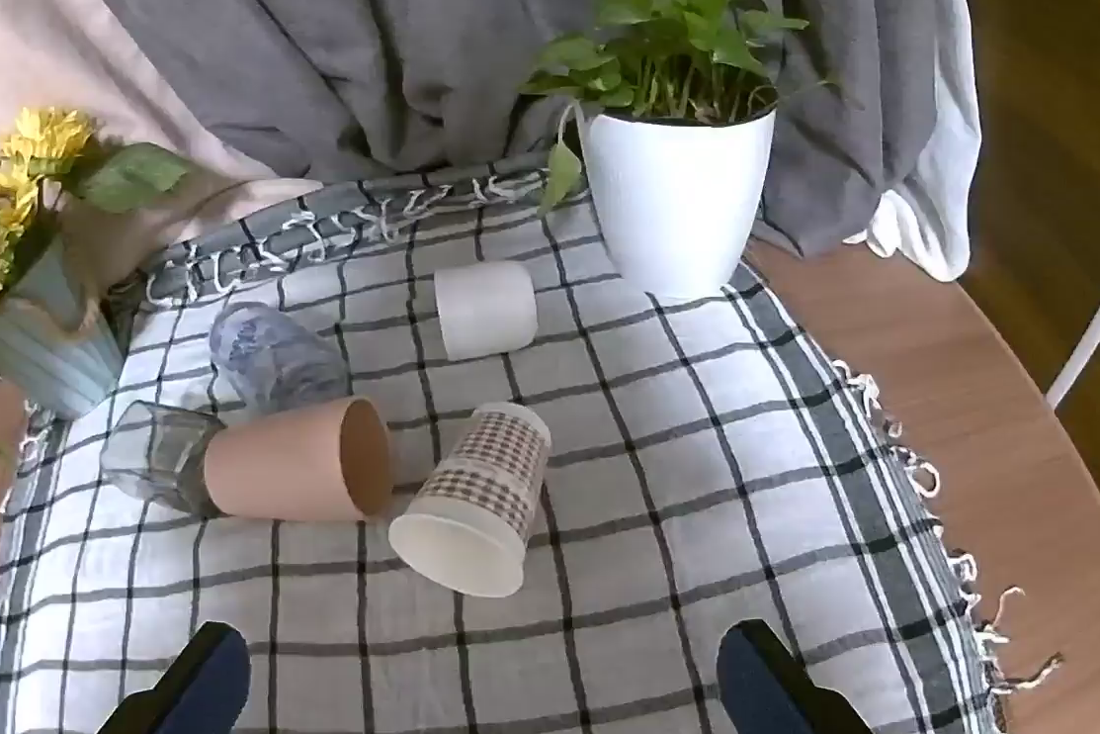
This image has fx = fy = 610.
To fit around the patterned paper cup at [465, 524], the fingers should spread 5.9 cm.
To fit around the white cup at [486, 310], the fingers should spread 6.6 cm.
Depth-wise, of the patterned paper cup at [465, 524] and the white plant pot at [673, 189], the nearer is the patterned paper cup.
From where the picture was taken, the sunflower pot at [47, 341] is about 42.2 cm away.
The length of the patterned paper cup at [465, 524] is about 10.5 cm.
